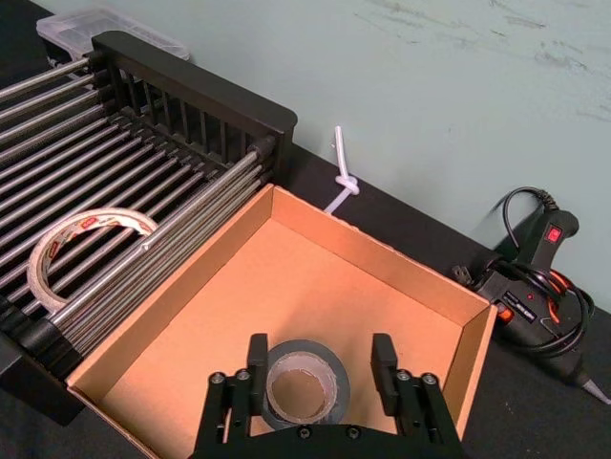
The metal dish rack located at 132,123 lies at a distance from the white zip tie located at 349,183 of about 230 millimeters.
